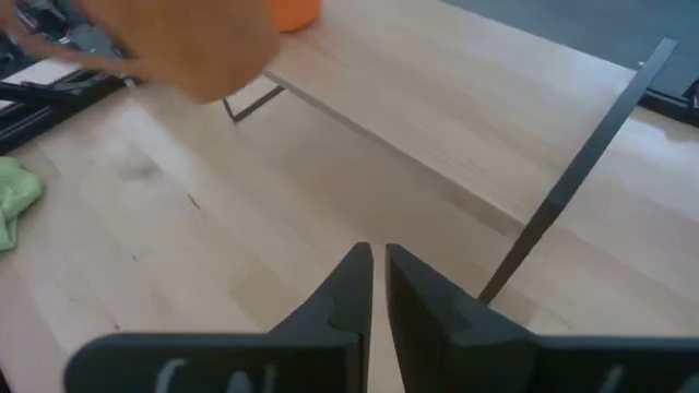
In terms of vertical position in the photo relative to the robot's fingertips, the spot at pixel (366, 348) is further down.
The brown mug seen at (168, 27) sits 155 millimeters from the gripper's fingertips.
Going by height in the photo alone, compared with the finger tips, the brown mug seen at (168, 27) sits higher.
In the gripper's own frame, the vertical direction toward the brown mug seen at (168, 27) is up.
